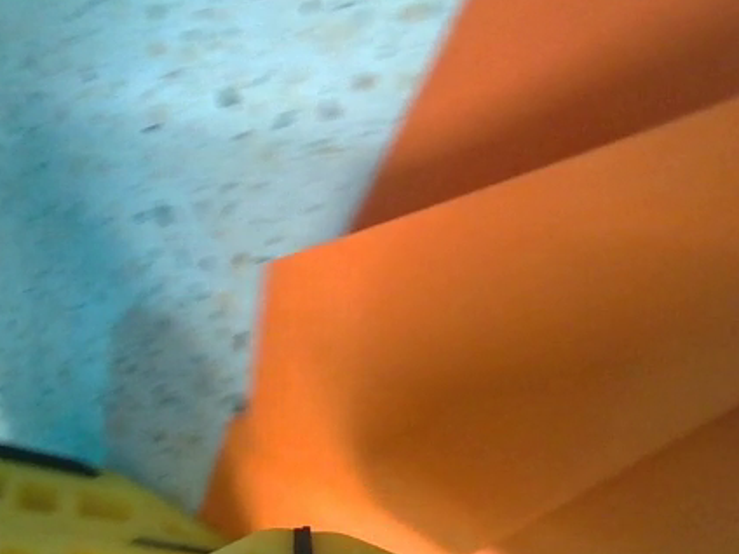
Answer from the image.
The camera is separated from point 277,356 by 116 mm.
Along the optical axis, point 187,483 lies beyond point 616,429 by 46 mm.
From the viewpoint of this photo, point 365,192 is 104 mm away.
Measured point to point, point 394,499 and point 616,429 are 35 mm apart.
The depth of point 394,499 is 105 mm.
Relative to the camera, point 612,244 sits at a depth of 85 mm.
A straight line from point 187,483 to point 365,192 would be 71 mm long.
